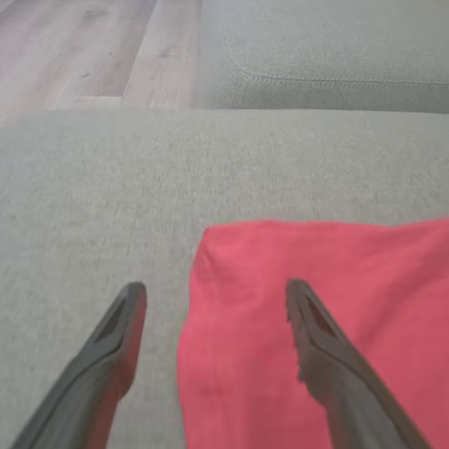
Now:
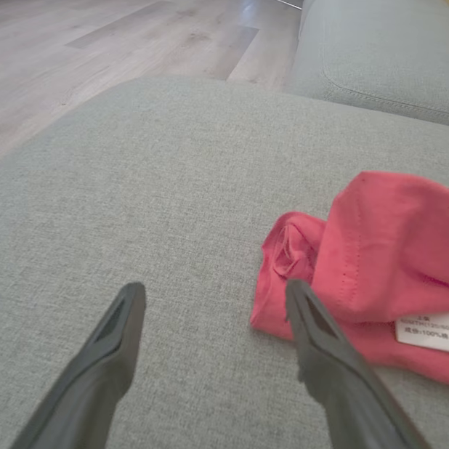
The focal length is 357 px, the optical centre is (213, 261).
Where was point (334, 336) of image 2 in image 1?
on the gripper
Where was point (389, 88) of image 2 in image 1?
[305, 65]
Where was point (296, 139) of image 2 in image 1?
[196, 207]
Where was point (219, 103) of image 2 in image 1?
[95, 163]
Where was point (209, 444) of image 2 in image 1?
out of view
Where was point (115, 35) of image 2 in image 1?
[0, 31]
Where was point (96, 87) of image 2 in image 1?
out of view
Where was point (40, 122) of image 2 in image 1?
out of view
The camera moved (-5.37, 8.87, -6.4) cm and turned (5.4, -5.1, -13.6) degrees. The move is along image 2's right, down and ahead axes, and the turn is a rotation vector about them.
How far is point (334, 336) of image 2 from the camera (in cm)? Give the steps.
Same point in image 1: it moves with the camera, so can't triangulate
Estimated depth ≈ 8.4 cm
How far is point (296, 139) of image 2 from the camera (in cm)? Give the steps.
Same point in image 1: (196, 207)
Lens distortion: small
With the camera's turn undone = (196, 207) rotated by (-5.4, 5.1, 13.6) degrees = (237, 242)
Disparity in y = 242 - 139 = 103 px
Pixels from centre = 242 - 261 = -19 px
Depth = (focal length * move down - pixels from centre * move ahead) / disparity = (357 * 8.87 - (-19) * (-6.4)) / 103 = (3166.59 - 121.6) / 103 = 3044.99 / 103 = 29.6 cm
